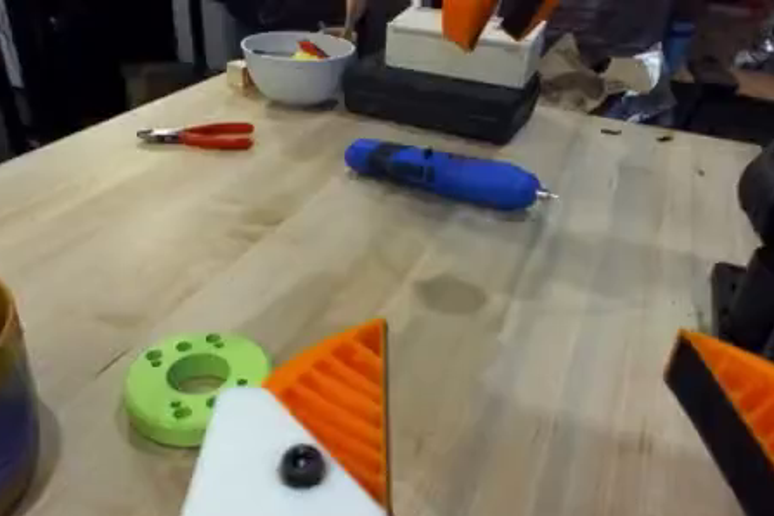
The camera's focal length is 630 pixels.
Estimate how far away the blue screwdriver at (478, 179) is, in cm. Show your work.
Physical size ≈ 22.2 cm
Edge pixels: (348, 147), (551, 198)
Size in pixels = √((551 − 348)² + (198 − 147)²) = 209 px
Depth = focal length × physical size / size in pixels = 630 × 22.2 / 209 = 66.9 cm
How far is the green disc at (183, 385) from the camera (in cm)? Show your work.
Physical size ≈ 8.7 cm
Edge pixels: (138, 431), (235, 334)
Size in pixels = √((235 − 138)² + (431 − 334)²) = 137 px
Depth = focal length × physical size / size in pixels = 630 × 8.7 / 137 = 40.0 cm
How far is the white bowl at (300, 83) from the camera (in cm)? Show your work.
Physical size ≈ 12.4 cm
Edge pixels: (248, 68), (343, 68)
Size in pixels = 343 − 248 = 95 px
Depth = focal length × physical size / size in pixels = 630 × 12.4 / 95 = 82.2 cm
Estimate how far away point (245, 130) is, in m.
0.756
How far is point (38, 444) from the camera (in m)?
0.337
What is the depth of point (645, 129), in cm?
87.1
